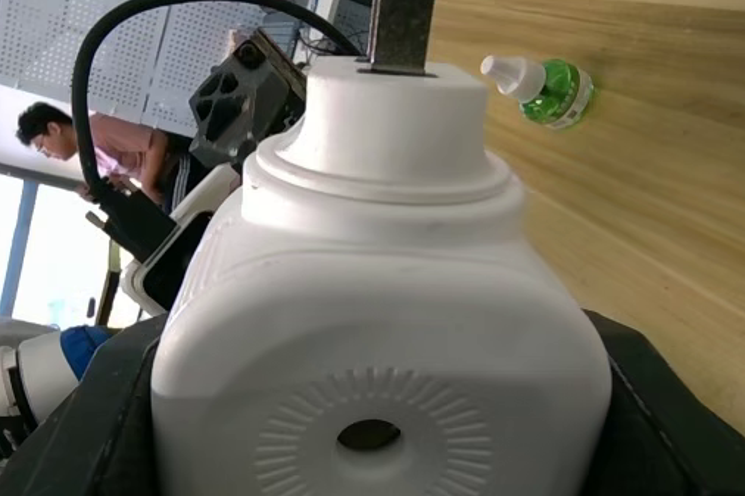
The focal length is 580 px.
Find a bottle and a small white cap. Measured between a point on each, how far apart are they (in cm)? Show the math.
Bottle: pixel (552, 90), depth ≈ 38.5 cm
Small white cap: pixel (517, 75), depth ≈ 37.6 cm
Gap in the image plane ≈ 2.8 cm
Depth gap = 38.5 − 37.6 = 0.9 cm
Straight-line distance = √(gap in the image plane² + depth gap²) = √(2.8² + 0.9²) = 2.9 cm
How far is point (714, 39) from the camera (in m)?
0.325
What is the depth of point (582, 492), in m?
0.076
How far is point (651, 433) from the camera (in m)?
0.062
